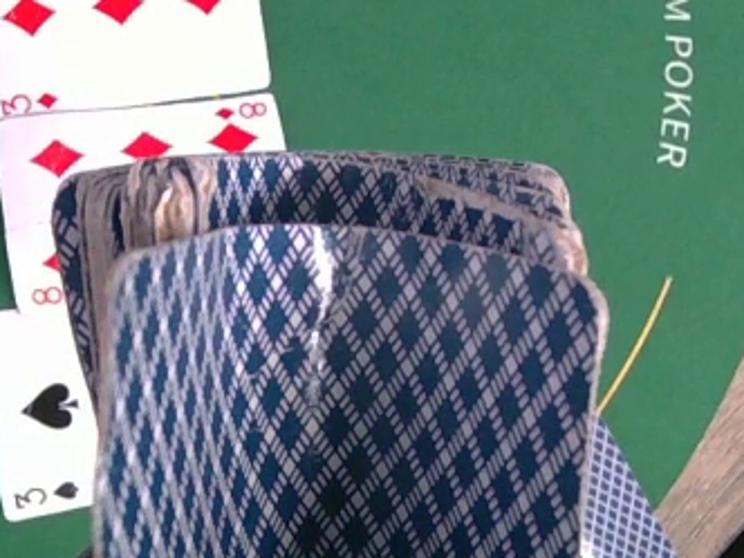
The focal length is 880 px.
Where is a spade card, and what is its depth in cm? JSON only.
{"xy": [39, 406], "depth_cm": 25.5}
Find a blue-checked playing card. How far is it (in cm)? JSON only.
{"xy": [348, 431], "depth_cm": 7.0}
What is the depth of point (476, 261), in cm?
6.4
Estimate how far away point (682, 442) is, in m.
0.293
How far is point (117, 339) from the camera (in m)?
0.057
